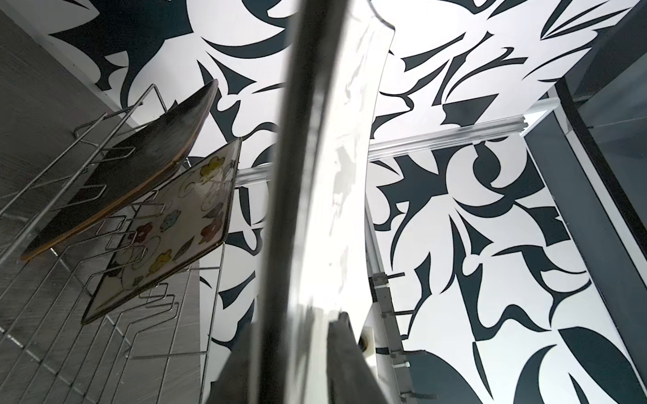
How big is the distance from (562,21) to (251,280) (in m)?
0.83

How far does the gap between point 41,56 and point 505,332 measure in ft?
3.24

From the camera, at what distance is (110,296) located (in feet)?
1.14

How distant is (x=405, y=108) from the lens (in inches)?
29.21

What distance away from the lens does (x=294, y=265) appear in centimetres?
7.0

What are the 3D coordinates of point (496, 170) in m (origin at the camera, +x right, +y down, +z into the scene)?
(0.466, -0.087, 0.886)

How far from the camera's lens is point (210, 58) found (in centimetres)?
47.8

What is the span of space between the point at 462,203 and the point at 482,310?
0.25m

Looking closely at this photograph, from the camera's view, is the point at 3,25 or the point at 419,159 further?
the point at 419,159

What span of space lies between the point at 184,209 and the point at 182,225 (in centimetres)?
3.8

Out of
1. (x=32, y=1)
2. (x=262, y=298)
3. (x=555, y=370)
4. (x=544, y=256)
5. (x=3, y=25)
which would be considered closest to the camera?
(x=262, y=298)

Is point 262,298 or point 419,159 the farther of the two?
point 419,159

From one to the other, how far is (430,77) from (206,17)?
459 mm

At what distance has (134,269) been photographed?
14.53 inches

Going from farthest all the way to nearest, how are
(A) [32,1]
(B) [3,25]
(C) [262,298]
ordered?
(A) [32,1] > (B) [3,25] > (C) [262,298]

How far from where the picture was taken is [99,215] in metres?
0.26

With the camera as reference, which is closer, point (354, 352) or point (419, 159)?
point (354, 352)

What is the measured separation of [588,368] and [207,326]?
2.815 ft

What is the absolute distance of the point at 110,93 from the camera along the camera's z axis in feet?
1.60

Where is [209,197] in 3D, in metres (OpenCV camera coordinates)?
(-0.152, -0.007, 0.393)

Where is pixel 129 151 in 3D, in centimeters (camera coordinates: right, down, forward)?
(-24.7, -6.0, 36.2)

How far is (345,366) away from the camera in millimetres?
77

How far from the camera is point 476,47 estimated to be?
58.7 centimetres
